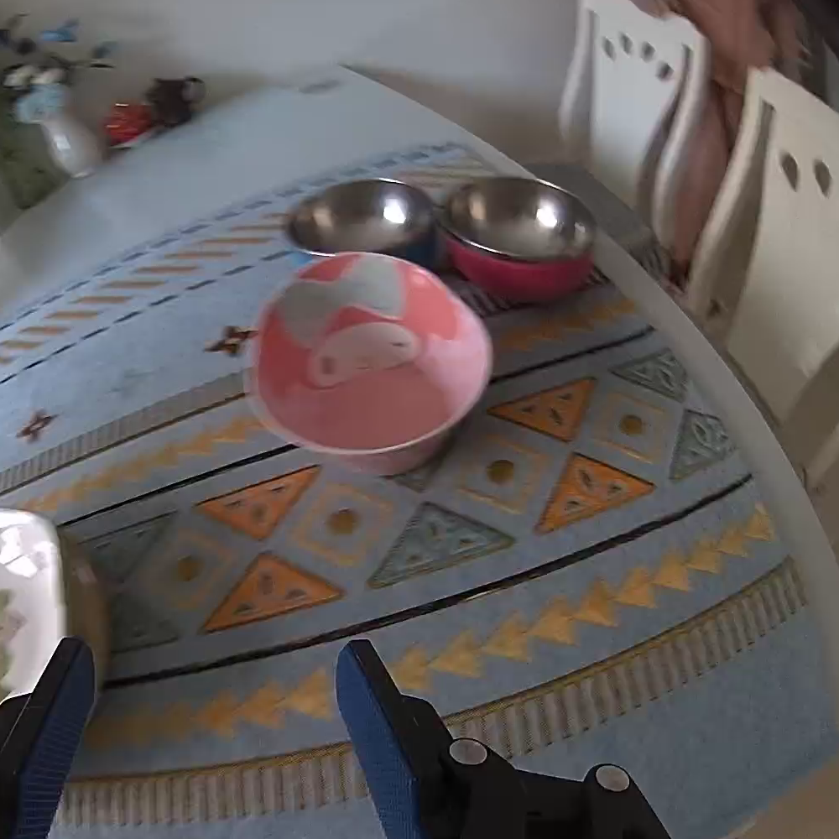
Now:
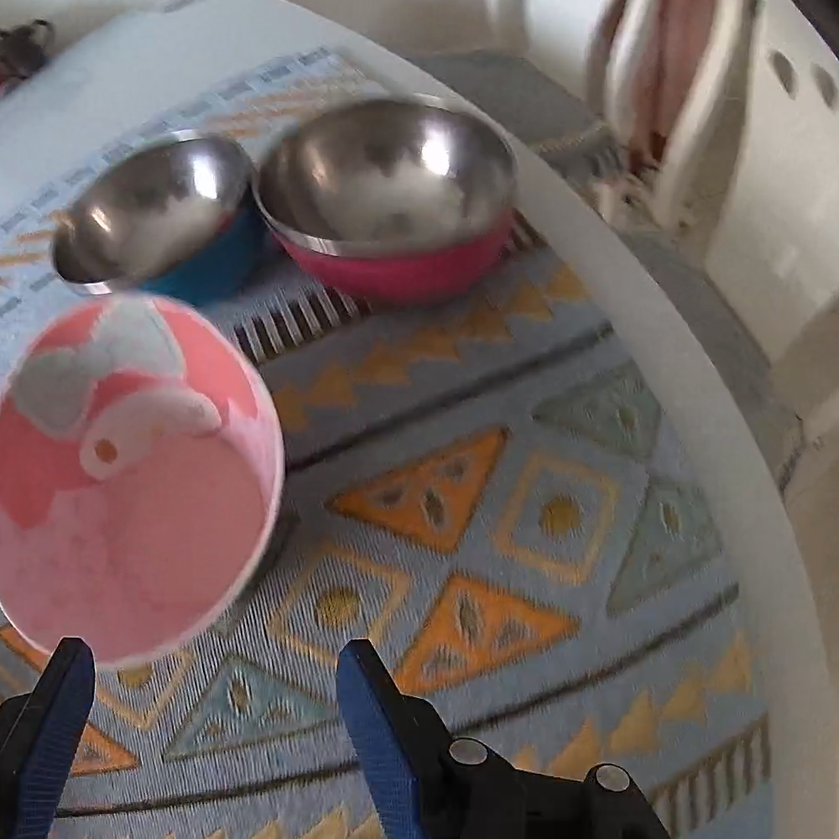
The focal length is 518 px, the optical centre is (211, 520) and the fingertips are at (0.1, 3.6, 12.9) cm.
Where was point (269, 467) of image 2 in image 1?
[465, 375]
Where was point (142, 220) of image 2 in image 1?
[351, 226]
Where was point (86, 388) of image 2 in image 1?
[329, 313]
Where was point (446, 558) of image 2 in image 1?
[567, 444]
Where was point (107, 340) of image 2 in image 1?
[353, 282]
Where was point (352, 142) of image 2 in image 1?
[497, 200]
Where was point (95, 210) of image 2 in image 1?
[320, 212]
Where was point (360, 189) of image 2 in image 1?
[500, 228]
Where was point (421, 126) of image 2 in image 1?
[538, 198]
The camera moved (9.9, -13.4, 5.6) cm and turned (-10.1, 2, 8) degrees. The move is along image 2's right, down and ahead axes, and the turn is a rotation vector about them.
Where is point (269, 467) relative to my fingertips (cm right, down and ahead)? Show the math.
In image 1: (465, 375)
Lens distortion: too large to triangulate
Estimated depth ≈ 18.0 cm
Right of the camera = (x - centre x) * depth / focal length = (269 - 211) * 18.0 / 518 = 2.0 cm
Down from the camera = (y - centre y) * depth / focal length = (467 - 520) * 18.0 / 518 = -1.8 cm
From the fingertips = (right, down, depth) - fingertips = (2.0, -1.8, 18.0) - (0.1, 3.6, 12.9) = (1.9, -5.4, 5.1) cm
Between the fingers? no
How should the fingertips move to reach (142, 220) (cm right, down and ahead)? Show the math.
In image 1: (351, 226)
Lens distortion: too large to triangulate
Estimated depth ≈ 26.1 cm
Right of the camera ≈ -4.0 cm
Down from the camera ≈ -17.3 cm
From the fingertips = (right, down, depth) - fingertips = (-4.0, -17.3, 26.1) - (0.1, 3.6, 12.9) = (-4.1, -20.9, 13.2) cm
Between the fingers? no
